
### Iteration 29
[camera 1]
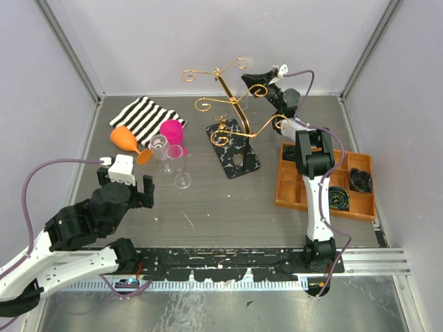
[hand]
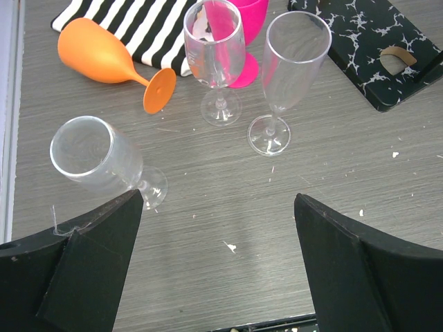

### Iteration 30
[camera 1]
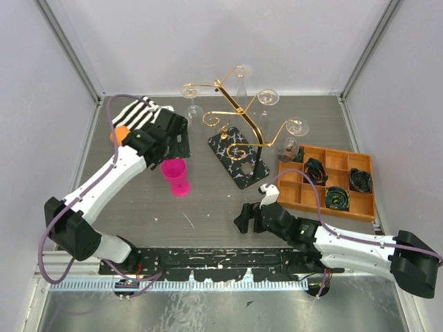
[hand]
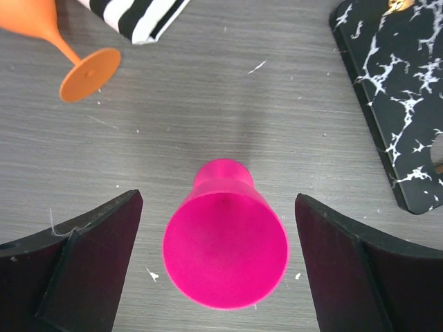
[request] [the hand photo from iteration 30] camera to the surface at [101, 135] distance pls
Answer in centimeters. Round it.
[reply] ~32 cm.
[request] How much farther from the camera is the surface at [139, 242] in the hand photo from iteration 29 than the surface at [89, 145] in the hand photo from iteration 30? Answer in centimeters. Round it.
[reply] 6 cm.
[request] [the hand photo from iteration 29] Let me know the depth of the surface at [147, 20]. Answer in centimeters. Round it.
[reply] ~49 cm.
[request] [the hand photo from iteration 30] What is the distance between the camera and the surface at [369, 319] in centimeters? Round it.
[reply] ~8 cm.
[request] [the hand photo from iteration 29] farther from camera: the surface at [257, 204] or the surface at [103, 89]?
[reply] The surface at [103, 89].
